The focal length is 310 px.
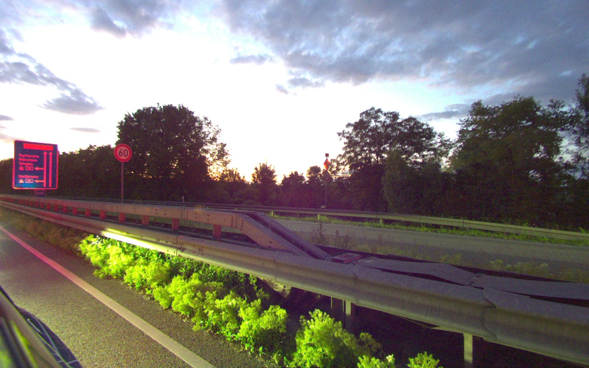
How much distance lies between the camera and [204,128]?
36.1 metres

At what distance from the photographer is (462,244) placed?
9907 mm

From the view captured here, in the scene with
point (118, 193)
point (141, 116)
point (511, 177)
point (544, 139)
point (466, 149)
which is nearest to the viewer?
point (544, 139)

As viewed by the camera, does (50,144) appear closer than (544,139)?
No

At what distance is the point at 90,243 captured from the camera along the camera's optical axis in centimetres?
674

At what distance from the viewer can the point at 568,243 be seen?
10.6 m

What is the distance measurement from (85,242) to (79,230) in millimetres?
2258

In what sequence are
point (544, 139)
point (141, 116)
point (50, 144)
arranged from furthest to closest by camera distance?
point (141, 116) > point (50, 144) > point (544, 139)

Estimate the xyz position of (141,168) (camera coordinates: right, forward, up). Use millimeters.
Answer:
(-17745, 36516, 1701)

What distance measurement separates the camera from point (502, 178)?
15.9 m

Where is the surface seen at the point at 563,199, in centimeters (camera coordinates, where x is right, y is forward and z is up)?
(1206, 1351, -72)

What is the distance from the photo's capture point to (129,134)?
3769 centimetres

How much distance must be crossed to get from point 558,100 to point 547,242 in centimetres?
665

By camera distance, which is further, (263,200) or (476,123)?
(263,200)

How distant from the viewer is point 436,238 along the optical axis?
37.9ft

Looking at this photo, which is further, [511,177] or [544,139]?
[511,177]

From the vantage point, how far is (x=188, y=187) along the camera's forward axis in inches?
1474

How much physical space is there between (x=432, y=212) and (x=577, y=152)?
663cm

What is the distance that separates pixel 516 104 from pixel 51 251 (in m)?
17.4

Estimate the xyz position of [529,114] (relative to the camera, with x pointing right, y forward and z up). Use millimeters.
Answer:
(10422, 13344, 2891)

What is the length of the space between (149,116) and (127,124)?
314 cm

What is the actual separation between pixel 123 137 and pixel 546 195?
4098 centimetres

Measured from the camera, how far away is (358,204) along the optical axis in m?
32.7
